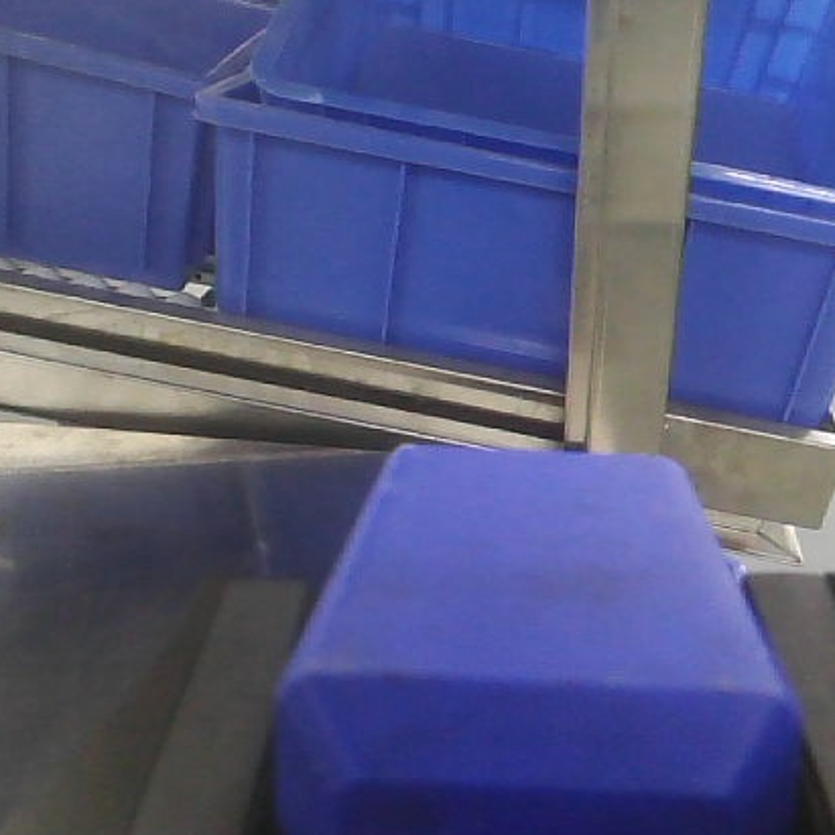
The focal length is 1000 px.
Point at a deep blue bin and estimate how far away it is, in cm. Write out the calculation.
Location: (537, 697)
Opposite edges: (287, 669), (779, 669)
Size in pixels = 779 − 287 = 492 px
Physical size ≈ 3.9 cm
Distance from the camera = focal length × physical size ÷ size in pixels = 1000 × 3.9 ÷ 492 = 7.9 cm
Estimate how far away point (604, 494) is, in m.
0.112
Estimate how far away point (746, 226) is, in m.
0.617
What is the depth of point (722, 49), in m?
0.875
